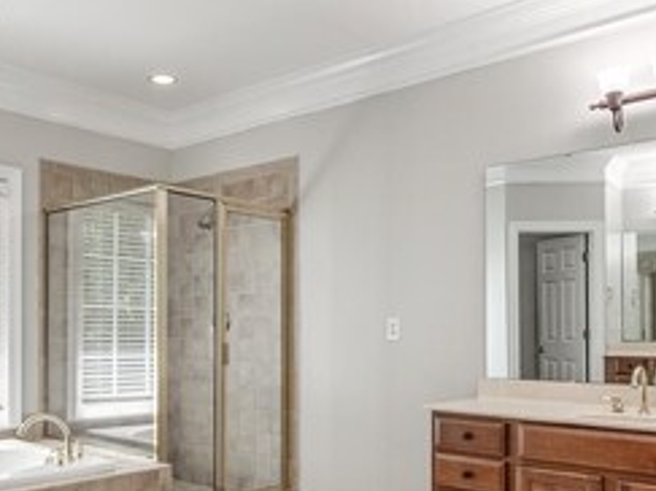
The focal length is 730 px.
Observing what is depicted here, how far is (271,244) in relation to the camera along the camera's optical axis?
445 centimetres

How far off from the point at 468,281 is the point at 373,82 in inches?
48.0

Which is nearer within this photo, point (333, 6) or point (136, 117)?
point (333, 6)

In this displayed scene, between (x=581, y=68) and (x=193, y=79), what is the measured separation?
6.97ft

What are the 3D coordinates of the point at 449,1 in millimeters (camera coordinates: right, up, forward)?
(518, 1052, 3453)

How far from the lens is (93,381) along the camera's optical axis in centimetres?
413

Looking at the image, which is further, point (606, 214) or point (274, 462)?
point (274, 462)

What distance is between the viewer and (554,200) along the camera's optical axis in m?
3.47

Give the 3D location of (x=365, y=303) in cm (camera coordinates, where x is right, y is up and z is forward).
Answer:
(20, -34, 405)

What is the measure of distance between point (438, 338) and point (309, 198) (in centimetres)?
118

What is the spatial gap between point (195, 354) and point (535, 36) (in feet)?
7.76

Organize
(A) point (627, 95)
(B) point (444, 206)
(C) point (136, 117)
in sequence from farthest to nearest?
(C) point (136, 117) > (B) point (444, 206) > (A) point (627, 95)

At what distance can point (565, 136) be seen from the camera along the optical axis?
3453 mm

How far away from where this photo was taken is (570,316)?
336 centimetres

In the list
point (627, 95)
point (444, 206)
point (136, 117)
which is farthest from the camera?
point (136, 117)

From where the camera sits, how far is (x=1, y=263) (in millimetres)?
4044

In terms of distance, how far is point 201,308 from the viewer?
13.6ft

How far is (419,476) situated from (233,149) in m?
2.35

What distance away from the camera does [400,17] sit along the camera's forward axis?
360 cm

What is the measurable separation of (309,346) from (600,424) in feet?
6.25

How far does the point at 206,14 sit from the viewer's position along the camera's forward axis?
3530mm

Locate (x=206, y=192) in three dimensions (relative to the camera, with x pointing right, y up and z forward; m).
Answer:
(-0.76, 0.31, 4.55)

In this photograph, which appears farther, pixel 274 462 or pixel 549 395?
pixel 274 462
